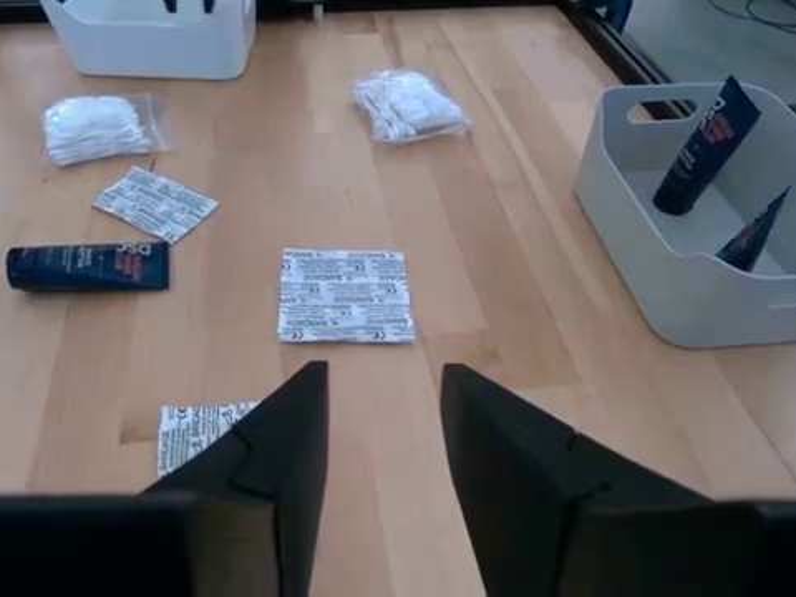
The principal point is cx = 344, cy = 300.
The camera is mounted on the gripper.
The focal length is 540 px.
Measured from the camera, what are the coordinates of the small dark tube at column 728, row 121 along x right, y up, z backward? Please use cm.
(26.9, 12.1, -36.8)
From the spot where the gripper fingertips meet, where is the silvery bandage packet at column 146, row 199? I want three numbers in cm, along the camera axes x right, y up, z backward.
(-16.6, 9.7, -32.5)
